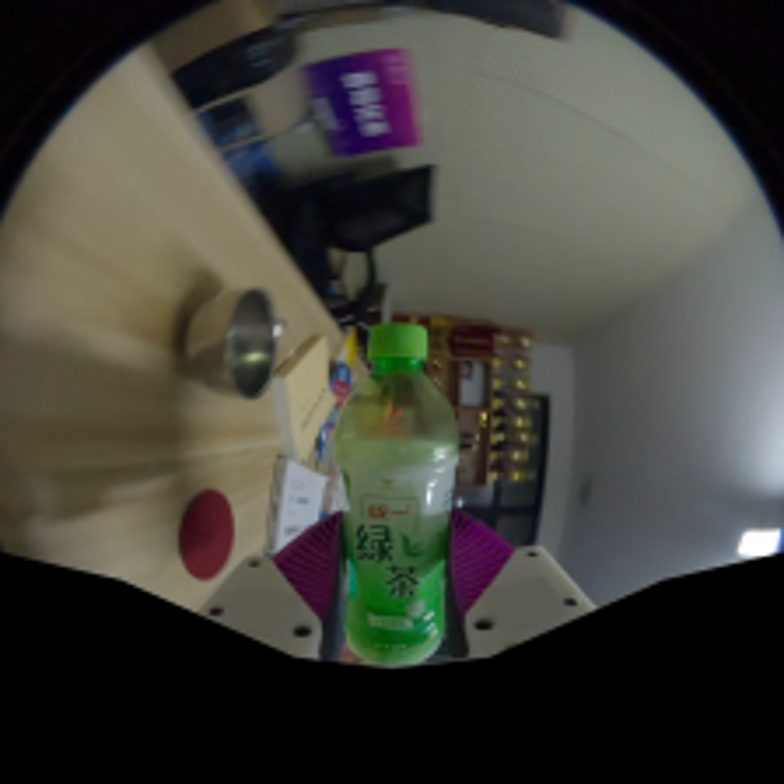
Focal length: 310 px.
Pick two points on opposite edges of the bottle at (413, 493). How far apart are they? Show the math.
Actual span: about 4.1 cm
Edge pixels: (348, 493), (453, 493)
Apparent span = 453 - 348 = 105 px
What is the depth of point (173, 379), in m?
0.208
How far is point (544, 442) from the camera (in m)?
3.534
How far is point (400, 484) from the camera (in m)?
0.106
